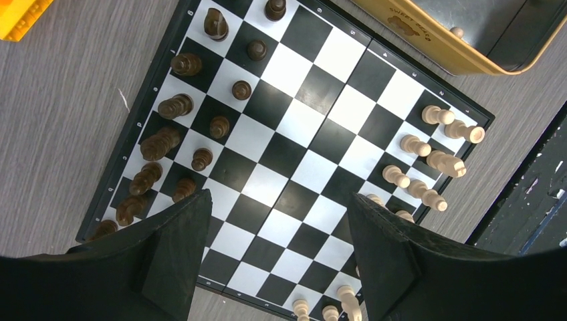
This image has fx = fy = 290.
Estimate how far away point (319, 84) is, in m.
0.239
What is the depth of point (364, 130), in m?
0.254
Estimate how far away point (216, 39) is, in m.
0.217
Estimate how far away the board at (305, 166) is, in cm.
26.5
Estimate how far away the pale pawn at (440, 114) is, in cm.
23.6
